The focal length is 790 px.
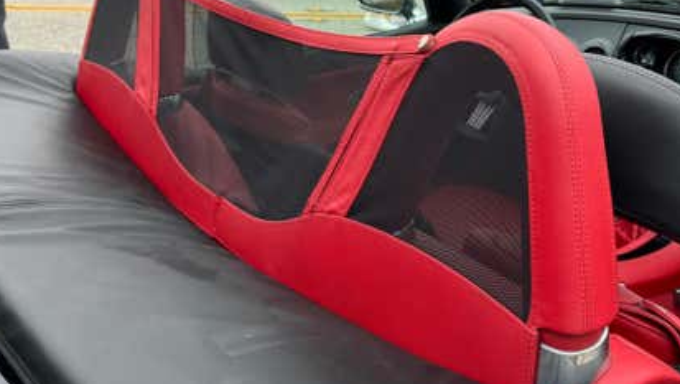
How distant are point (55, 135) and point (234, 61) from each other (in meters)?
0.52

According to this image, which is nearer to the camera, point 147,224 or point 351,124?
point 351,124

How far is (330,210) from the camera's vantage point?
1.23 meters

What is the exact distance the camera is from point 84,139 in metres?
1.78

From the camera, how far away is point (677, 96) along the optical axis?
1.12 meters

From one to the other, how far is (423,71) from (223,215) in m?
0.54

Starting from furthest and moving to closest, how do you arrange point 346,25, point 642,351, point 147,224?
1. point 346,25
2. point 147,224
3. point 642,351

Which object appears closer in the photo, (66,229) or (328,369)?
(328,369)

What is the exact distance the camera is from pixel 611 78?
1.15 metres

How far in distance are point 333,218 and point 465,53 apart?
0.33 metres

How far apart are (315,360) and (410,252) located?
0.67ft

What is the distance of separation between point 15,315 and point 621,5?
2.35 metres

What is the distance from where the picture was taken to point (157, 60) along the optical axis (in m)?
1.71

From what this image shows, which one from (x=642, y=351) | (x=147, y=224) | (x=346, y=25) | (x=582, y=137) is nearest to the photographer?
(x=582, y=137)

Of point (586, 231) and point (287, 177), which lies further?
point (287, 177)

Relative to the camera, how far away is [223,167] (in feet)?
4.92

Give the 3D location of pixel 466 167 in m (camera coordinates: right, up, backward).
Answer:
(0.18, 0.03, -1.09)

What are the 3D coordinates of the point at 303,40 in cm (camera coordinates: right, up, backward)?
(-6, 26, -133)

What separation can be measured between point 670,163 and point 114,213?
0.96 m

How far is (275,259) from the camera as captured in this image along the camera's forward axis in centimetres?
134

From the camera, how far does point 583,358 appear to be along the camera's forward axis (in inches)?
41.0

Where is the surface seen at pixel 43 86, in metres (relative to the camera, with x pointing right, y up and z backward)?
(-0.78, 0.28, -2.06)

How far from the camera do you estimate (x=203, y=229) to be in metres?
1.53
